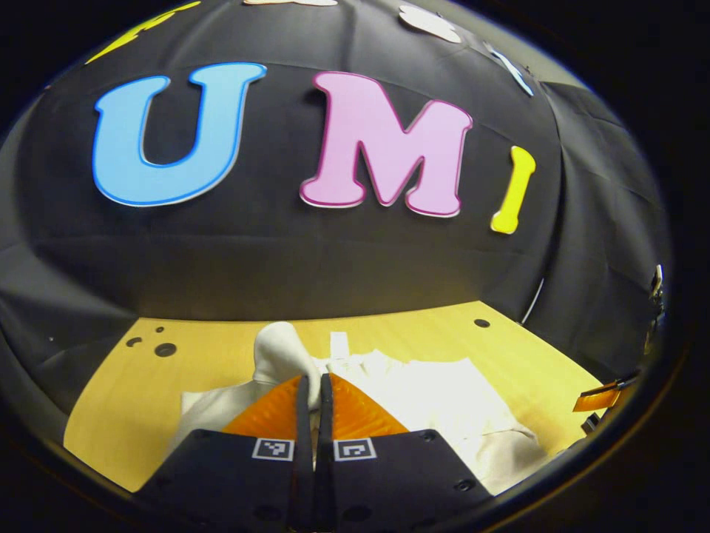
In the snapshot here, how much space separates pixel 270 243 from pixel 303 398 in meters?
0.367

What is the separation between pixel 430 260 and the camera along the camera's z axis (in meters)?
0.568

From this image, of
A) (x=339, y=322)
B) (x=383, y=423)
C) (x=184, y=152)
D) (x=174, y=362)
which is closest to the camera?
(x=383, y=423)

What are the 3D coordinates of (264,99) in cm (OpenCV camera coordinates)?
(-13.3, -32.2, 28.2)

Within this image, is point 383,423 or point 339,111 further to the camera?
point 339,111

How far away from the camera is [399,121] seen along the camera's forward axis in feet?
1.207

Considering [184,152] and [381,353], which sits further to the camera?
[381,353]

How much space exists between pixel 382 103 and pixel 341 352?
565 mm

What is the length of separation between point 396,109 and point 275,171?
0.272 m

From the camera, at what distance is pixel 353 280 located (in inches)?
20.86

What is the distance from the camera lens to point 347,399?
10.6cm

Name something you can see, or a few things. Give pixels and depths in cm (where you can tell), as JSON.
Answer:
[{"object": "sleeve", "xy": [284, 354]}, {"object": "yellow wooden counter", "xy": [199, 356], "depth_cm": 37.0}, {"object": "white garment", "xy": [435, 393], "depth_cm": 34.6}]

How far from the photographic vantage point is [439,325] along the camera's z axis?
0.603 m

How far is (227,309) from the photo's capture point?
474 millimetres

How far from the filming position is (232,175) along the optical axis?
1.083ft

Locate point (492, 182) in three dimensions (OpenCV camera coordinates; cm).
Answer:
(35.8, -23.8, 49.6)

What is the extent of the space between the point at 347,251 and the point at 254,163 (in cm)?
26.4

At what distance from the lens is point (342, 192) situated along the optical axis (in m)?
0.408
